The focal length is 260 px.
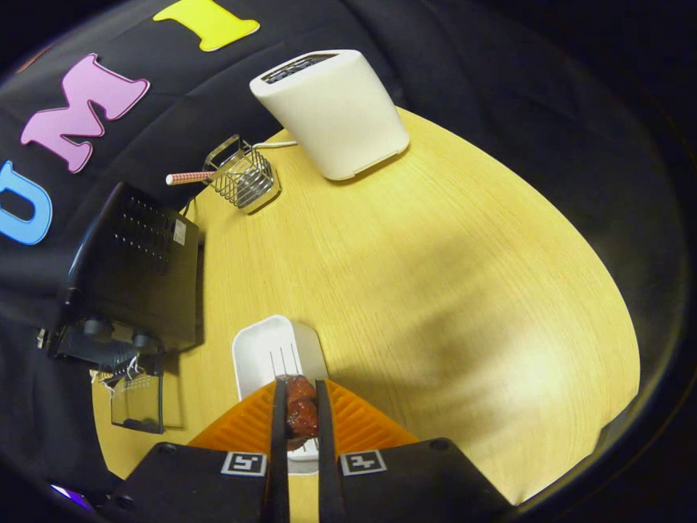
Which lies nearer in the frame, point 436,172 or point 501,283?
point 501,283

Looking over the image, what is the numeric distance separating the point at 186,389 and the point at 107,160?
0.683 metres

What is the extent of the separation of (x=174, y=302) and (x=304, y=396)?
26.1 cm

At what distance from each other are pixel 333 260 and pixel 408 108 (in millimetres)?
786

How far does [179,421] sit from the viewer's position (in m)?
0.236

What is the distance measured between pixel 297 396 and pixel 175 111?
71.8cm

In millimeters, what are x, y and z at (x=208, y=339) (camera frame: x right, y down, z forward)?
(-175, 114, 286)

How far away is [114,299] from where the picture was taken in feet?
0.633

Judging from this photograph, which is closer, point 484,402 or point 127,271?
point 484,402

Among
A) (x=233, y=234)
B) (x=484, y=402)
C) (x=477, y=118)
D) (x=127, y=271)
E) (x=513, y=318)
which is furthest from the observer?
(x=477, y=118)

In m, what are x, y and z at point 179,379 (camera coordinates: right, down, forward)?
(-0.228, 0.187, 0.273)

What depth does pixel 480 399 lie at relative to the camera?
0.150 meters

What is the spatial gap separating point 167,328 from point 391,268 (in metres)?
0.264

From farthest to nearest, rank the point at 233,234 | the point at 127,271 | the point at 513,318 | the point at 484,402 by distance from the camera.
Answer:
the point at 233,234 > the point at 127,271 > the point at 513,318 > the point at 484,402

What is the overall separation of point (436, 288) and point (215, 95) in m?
0.675

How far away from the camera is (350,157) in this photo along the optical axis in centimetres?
26.7

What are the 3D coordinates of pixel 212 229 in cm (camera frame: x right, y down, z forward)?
(-23.1, -6.8, 40.6)

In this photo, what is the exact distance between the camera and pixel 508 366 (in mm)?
155

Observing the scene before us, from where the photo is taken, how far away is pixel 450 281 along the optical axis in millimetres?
207

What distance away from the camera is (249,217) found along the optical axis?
1.207 feet

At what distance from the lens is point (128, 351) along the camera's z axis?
248 millimetres

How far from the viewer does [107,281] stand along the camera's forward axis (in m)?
0.194
